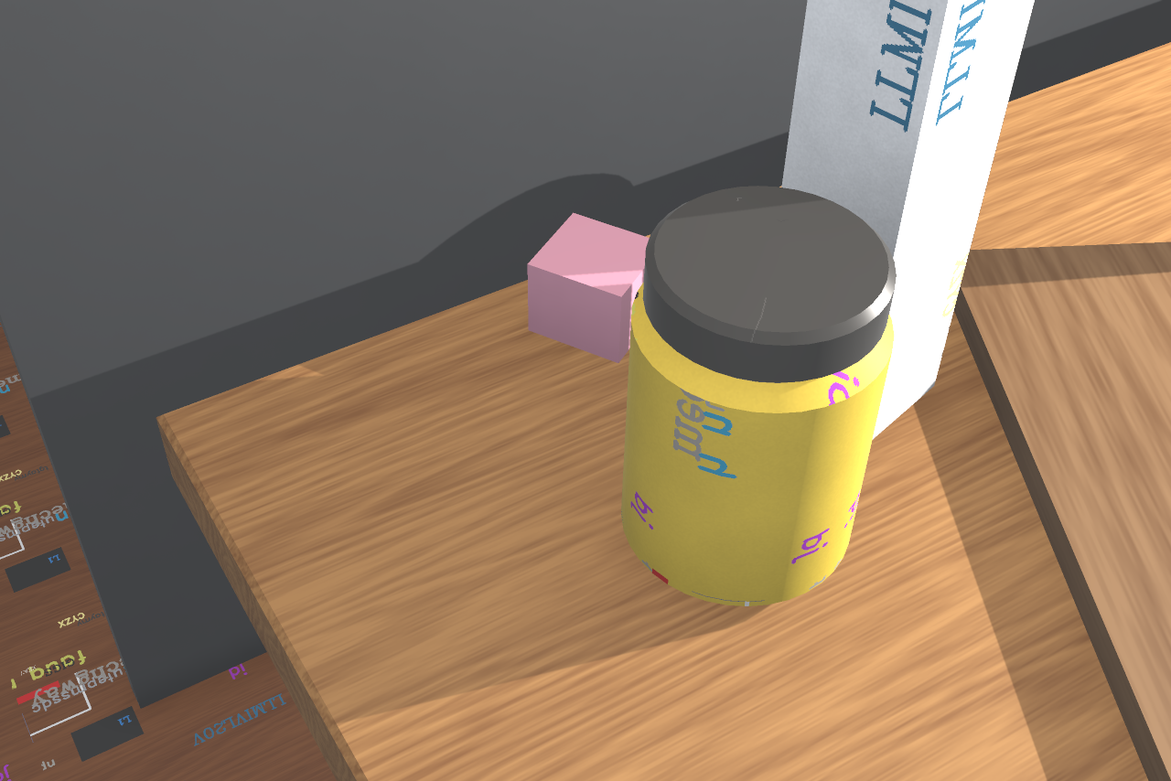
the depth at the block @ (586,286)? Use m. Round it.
0.42 m
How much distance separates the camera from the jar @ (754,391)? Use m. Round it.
0.31 m
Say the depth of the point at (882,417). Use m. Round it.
0.41 m
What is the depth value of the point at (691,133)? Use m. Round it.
0.99 m
